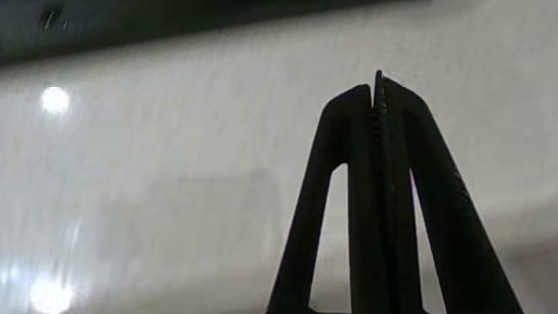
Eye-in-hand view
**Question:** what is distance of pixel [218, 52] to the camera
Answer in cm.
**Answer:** 36.0 centimetres

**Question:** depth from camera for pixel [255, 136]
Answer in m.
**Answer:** 0.328 metres

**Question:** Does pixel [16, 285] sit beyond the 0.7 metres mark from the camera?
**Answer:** no

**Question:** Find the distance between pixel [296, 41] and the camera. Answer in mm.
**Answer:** 363 millimetres

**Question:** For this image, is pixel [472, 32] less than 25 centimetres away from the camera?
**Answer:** no

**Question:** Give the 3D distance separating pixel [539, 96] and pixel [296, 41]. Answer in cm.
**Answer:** 13.4 centimetres

